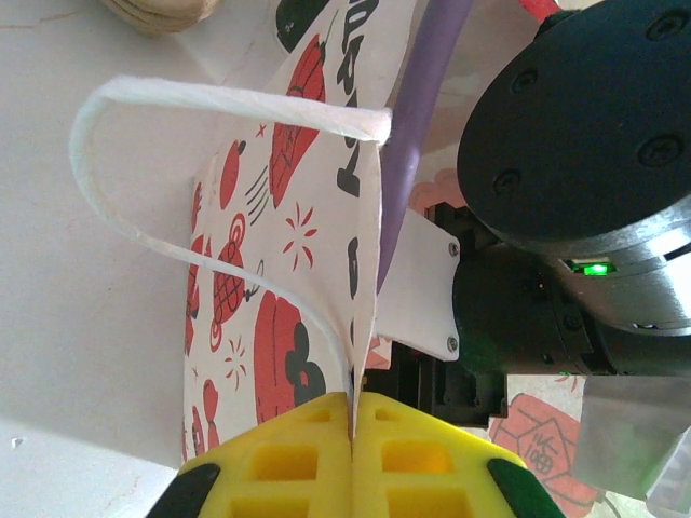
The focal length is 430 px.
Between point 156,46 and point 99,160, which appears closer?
point 99,160

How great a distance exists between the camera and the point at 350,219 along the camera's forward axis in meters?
0.103

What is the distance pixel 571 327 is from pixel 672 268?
6.6 centimetres

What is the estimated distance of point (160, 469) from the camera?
0.283 metres

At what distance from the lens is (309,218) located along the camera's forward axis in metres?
0.125

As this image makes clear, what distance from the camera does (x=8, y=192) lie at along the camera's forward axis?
10.10 inches

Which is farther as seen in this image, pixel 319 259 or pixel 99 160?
pixel 99 160

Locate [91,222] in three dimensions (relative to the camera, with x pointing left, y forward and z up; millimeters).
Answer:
(168, 278, 23)

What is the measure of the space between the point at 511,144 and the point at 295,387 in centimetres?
9.4

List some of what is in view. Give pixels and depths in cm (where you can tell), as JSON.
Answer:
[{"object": "paper bag", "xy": [292, 270], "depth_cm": 13.4}, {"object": "twisted paper handle", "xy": [216, 98]}]

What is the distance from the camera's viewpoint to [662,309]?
99 mm

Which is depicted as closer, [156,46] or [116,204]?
[116,204]

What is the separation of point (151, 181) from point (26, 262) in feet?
0.301

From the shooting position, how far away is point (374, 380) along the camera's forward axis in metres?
0.187

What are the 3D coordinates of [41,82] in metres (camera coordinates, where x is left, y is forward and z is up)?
(0.197, 0.272, 0.114)

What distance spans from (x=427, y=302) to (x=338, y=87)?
0.083 m

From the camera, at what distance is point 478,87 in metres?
0.211

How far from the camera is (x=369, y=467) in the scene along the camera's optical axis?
2.44 inches
